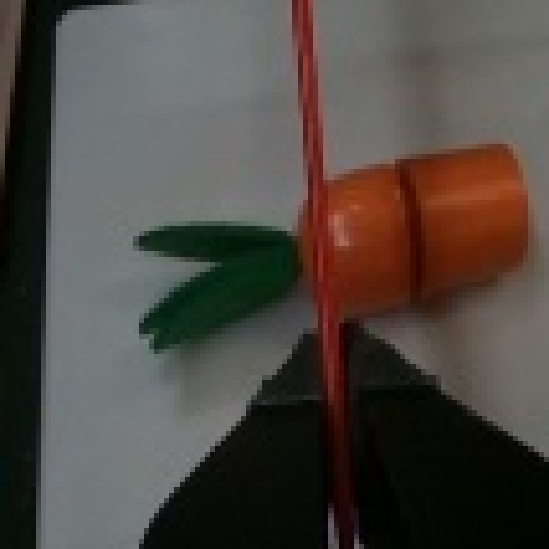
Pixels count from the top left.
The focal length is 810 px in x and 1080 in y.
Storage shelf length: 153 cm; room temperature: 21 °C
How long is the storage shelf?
The storage shelf is 153 cm long.

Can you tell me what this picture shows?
An orange toy carrot with green leaves lies on a pale surface, with a red cord and the dark tips of a gripper in front of it.

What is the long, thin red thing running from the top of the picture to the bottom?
A red cord or cable

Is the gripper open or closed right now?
The gripper looks closed, with its tips together.

I'd like to know which is nearer the camera: point (443, 110) or point (28, 515).
From the camera's viewpoint, the closer of point (443, 110) and point (28, 515) is point (28, 515).

Estimate the real-world distance between point (356, 33) and the carrot at pixel (433, 223).
Point (356, 33) and the carrot at pixel (433, 223) are 4.2 inches apart.

camera to the carrot at pixel (433, 223) distance pls
From the look of it, the carrot at pixel (433, 223) is 10.3 inches from the camera.

